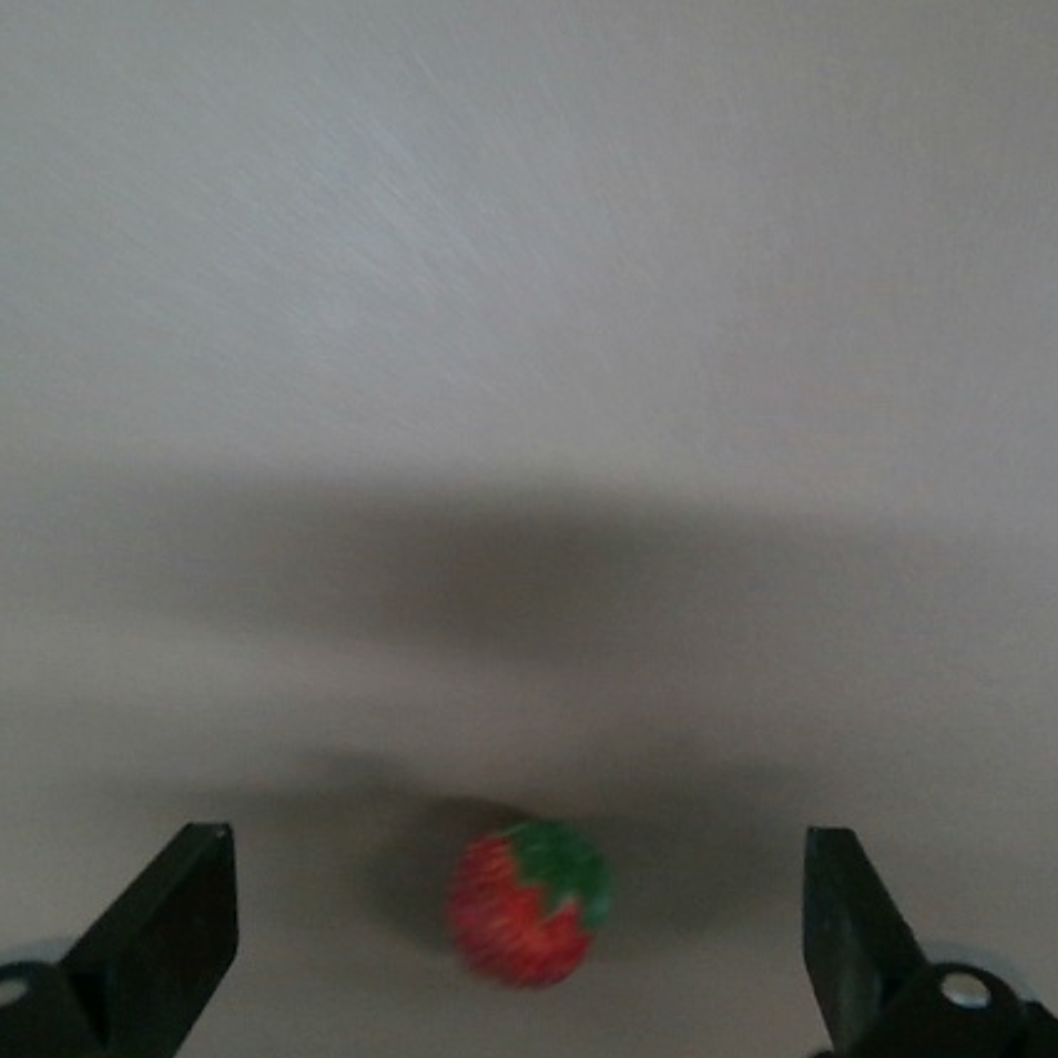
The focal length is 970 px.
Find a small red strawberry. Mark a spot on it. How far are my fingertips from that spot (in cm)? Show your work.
Where the fingertips would meet: pixel (522, 848), depth ≈ 16.4 cm
Small red strawberry: pixel (529, 902), depth ≈ 19.4 cm
Ahead = object depth − fingertip depth = 19.4 − 16.4 = 3.0 cm
Right of the fingertips ≈ -0.1 cm
Down from the fingertips ≈ 2.2 cm
Total distance = √(ahead² + right² + down²) = √(3.0² + (-0.1)² + 2.2²) = 3.7 cm
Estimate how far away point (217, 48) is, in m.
0.191
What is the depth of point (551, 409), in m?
0.205
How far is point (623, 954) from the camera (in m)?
0.220
